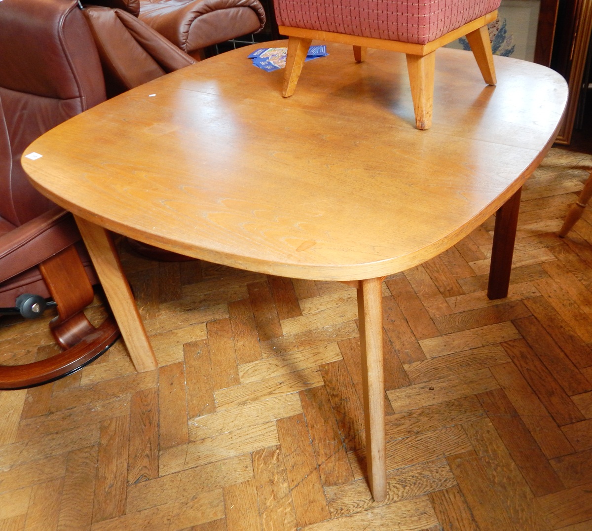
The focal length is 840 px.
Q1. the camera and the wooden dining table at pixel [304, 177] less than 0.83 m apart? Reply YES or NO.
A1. NO

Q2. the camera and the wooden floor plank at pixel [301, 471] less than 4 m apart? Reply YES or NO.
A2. YES

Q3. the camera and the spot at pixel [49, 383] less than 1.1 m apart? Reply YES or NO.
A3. NO

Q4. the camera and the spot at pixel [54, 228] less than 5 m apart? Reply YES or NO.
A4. YES

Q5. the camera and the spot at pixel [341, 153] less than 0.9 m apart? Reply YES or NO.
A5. NO

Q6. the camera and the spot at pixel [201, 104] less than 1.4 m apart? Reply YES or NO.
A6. NO

